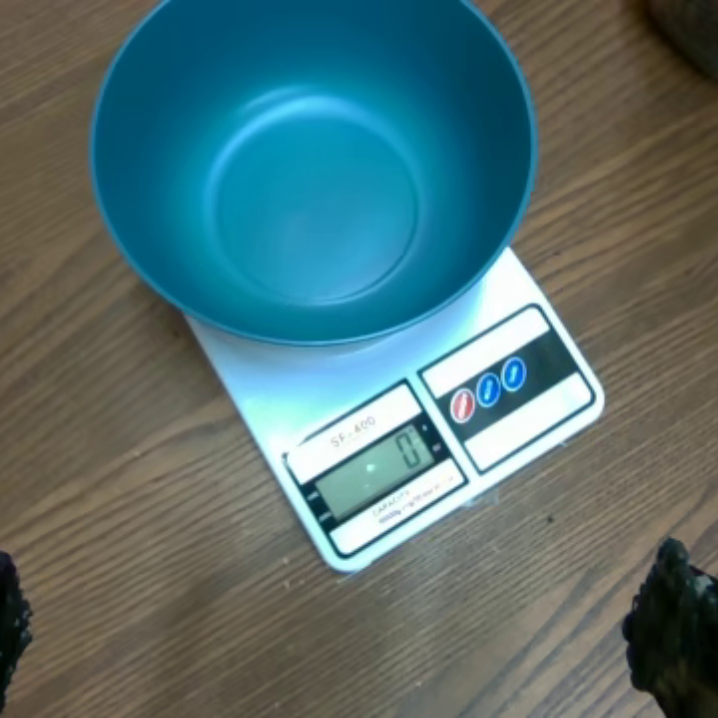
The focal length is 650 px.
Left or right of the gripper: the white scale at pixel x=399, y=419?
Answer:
right
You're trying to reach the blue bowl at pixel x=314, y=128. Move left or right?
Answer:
left
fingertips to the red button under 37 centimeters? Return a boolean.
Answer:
True
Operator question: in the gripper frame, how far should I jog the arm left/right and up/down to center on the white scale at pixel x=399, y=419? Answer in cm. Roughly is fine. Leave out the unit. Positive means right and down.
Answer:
3, 8
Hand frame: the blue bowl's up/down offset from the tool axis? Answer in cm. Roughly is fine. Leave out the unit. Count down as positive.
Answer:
-3
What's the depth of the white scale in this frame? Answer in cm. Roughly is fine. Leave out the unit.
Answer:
30
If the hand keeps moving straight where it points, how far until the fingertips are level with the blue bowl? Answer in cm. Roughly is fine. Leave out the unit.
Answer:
26
